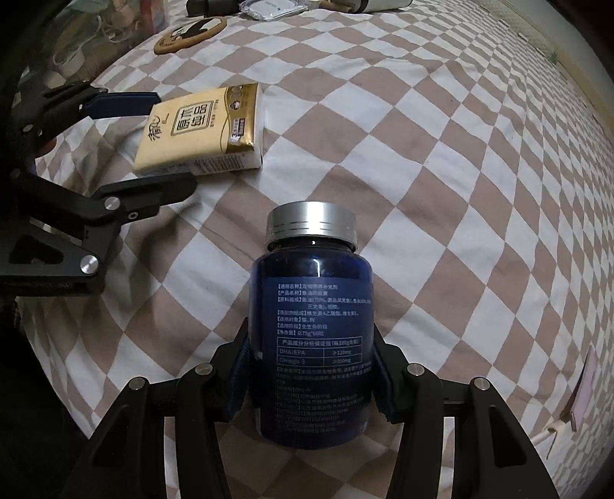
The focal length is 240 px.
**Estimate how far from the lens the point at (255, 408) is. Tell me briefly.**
Its depth is about 8.0 cm.

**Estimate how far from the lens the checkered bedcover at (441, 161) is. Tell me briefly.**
Its depth is about 12.1 cm.

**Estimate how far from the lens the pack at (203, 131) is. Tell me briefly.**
Its depth is about 10.1 cm.

